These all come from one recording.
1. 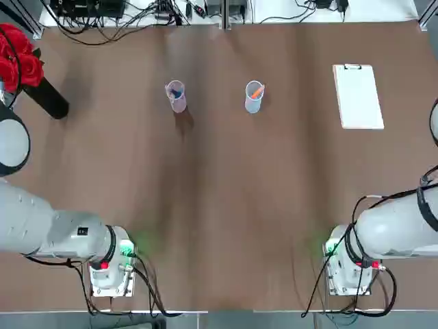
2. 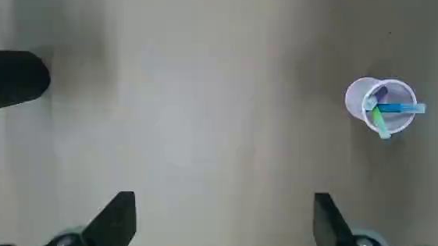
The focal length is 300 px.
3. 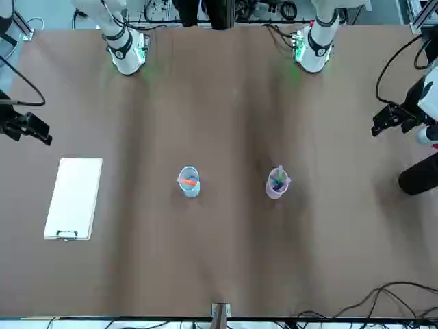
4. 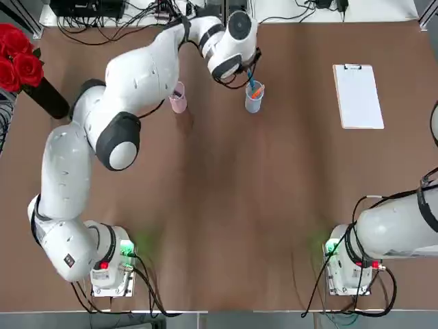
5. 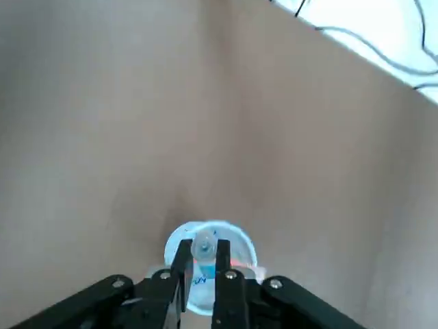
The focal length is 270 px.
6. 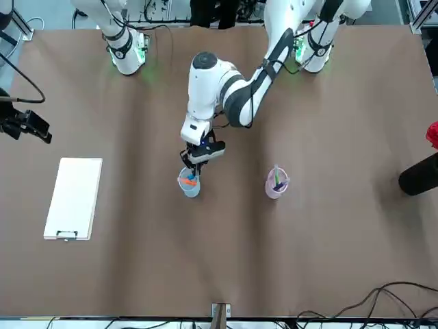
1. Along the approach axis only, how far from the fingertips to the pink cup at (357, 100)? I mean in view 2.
377 millimetres
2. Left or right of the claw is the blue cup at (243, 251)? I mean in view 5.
right
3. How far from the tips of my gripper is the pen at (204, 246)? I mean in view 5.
6 millimetres
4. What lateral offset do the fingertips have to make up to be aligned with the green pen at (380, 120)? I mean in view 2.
right by 231 millimetres
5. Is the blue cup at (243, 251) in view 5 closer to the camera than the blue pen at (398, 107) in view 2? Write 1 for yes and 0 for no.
1
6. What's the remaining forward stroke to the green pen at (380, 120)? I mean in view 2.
350 millimetres
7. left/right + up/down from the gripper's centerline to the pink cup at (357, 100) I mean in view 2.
right by 203 millimetres, then up by 1 millimetre
